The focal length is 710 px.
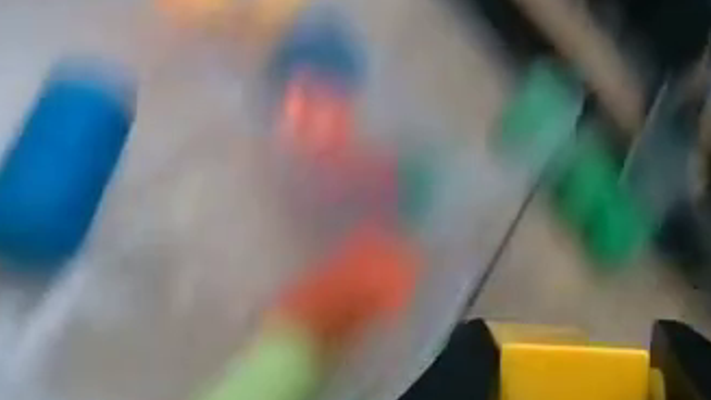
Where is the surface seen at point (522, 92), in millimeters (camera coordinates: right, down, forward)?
(106, -68, 435)

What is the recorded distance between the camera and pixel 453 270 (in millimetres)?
355

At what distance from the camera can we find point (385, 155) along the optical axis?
14.58 inches

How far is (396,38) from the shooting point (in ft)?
1.407

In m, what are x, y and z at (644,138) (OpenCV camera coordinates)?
(0.220, -0.048, 0.510)

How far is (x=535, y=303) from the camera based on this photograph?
37.9cm

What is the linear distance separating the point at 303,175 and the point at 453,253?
88mm

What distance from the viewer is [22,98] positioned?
27.6 centimetres

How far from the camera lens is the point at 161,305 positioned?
0.264 m

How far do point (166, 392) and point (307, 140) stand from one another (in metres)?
0.140

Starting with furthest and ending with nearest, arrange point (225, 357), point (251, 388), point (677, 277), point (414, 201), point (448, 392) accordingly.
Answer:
point (677, 277) → point (414, 201) → point (225, 357) → point (251, 388) → point (448, 392)

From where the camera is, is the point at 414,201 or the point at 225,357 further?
the point at 414,201

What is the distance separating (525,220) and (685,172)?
19.1 cm

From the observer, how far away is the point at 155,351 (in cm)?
25.4

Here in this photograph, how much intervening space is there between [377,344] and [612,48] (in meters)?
0.433

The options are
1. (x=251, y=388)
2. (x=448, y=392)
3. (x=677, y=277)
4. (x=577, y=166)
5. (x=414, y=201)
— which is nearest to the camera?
(x=448, y=392)

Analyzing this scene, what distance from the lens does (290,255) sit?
0.306 meters

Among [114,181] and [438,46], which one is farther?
[438,46]

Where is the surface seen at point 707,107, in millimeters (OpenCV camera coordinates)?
(324, -87, 607)

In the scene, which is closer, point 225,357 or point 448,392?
point 448,392

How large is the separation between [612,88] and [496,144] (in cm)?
19.9

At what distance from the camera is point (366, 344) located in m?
0.303

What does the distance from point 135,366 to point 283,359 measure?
49 millimetres
